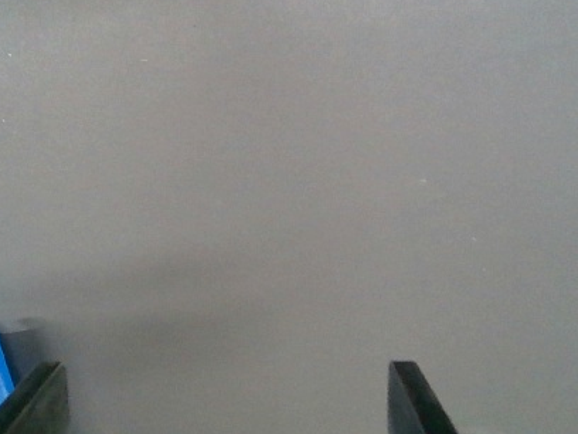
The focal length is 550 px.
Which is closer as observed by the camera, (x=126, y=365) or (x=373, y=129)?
(x=373, y=129)

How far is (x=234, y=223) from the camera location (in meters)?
0.59

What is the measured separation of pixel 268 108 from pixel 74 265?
276mm

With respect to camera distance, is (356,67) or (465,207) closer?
(356,67)

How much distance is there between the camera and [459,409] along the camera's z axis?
0.65m

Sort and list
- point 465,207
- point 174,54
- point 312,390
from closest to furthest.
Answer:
point 174,54 < point 465,207 < point 312,390

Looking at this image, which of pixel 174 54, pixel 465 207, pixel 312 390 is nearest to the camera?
pixel 174 54

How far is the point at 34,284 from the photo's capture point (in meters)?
0.60

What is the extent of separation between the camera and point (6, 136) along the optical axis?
563 mm

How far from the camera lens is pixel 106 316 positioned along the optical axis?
613mm

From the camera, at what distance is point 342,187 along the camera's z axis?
58.8cm

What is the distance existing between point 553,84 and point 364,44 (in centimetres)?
19.7

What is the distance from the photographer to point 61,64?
54.7 cm

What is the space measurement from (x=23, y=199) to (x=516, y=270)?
54.3 centimetres

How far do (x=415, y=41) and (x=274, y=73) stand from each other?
146 millimetres

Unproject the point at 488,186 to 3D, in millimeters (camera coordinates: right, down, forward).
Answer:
(209, -33, 592)

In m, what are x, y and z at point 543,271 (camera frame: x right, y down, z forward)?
(0.275, 0.059, 0.616)

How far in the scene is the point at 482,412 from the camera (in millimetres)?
651

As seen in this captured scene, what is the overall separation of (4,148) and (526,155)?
55.3 cm

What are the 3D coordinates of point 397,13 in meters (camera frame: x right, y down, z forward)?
(0.108, -0.205, 0.547)

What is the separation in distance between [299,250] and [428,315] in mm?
162

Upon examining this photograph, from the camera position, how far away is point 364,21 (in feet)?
1.80
